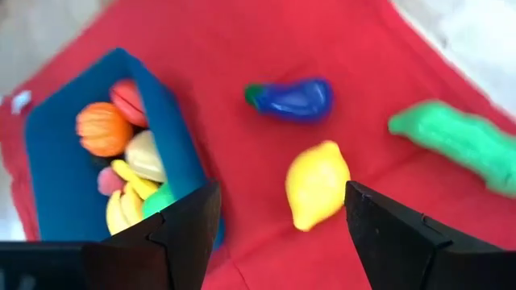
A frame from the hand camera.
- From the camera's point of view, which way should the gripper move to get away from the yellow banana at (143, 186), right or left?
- Right
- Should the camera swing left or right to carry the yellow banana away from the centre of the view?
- Right
